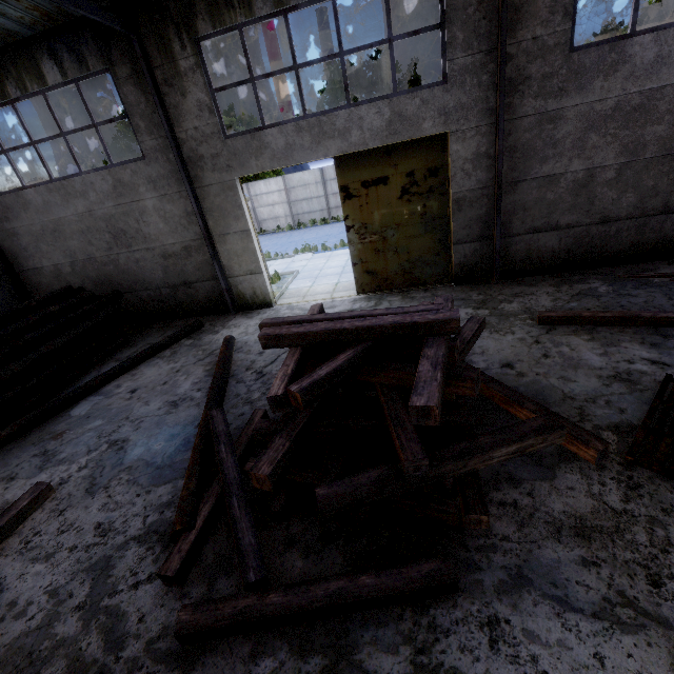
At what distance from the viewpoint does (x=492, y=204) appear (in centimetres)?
855

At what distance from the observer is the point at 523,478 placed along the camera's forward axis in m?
4.05

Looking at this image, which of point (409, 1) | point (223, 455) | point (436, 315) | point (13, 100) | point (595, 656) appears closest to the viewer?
point (595, 656)

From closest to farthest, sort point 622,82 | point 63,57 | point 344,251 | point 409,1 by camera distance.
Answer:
point 622,82 < point 63,57 < point 344,251 < point 409,1

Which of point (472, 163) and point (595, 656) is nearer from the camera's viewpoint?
point (595, 656)

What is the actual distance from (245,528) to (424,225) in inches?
326

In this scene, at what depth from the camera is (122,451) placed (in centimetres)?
595

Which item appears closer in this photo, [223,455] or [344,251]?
[223,455]

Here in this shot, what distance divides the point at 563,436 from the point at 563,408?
1634 mm

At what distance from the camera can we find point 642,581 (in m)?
2.98

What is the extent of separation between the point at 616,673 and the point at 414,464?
2.01 meters

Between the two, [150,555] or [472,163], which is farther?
[472,163]

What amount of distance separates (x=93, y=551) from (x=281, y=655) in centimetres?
292

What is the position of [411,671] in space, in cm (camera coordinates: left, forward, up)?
(-61, 275, -273)

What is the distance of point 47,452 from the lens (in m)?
6.34

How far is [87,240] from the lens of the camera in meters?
10.8

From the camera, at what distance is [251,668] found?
9.73ft

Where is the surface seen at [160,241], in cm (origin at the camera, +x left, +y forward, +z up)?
(548, 1046, 296)

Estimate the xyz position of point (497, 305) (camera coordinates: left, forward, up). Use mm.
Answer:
(-3865, 8109, 748)

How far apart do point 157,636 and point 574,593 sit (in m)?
3.95

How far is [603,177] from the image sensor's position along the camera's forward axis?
26.0 ft

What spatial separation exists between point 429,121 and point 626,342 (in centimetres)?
626

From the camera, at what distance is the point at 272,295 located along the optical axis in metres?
10.9
